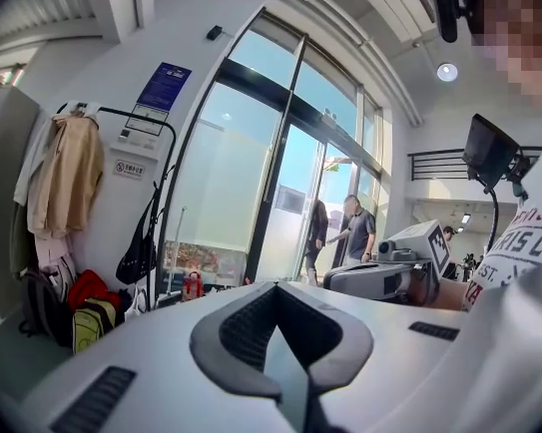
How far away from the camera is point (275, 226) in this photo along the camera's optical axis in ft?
6.304

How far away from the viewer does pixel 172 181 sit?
124.0cm

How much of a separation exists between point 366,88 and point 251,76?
134.99 inches

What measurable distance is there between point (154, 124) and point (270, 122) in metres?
1.371

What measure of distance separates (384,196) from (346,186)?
1.337m

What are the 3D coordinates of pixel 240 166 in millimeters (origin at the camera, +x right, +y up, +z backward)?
(-359, 581, -1665)

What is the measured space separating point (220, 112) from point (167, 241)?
60.38 inches

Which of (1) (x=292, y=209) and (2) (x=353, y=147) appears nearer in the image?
(1) (x=292, y=209)

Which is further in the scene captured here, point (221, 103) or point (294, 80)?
point (294, 80)

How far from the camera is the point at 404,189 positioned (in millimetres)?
3472

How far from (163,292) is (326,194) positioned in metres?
2.539

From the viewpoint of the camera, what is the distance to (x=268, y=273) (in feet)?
6.388

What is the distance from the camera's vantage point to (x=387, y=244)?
0.190m

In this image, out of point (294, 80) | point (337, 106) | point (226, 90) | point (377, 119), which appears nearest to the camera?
point (226, 90)

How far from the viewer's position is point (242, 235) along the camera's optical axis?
177.5 cm

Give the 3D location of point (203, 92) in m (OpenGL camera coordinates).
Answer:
(-0.696, 1.248, -1.179)

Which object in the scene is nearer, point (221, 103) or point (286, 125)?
point (221, 103)

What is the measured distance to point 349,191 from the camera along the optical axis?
2.624 m

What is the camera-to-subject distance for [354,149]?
2.465m

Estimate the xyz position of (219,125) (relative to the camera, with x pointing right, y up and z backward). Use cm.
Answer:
(-58.8, 102.0, -148.1)

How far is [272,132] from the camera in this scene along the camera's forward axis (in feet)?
5.954

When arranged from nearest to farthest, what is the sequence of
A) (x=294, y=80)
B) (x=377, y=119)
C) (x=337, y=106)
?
(x=294, y=80), (x=337, y=106), (x=377, y=119)

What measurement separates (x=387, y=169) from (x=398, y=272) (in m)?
4.093
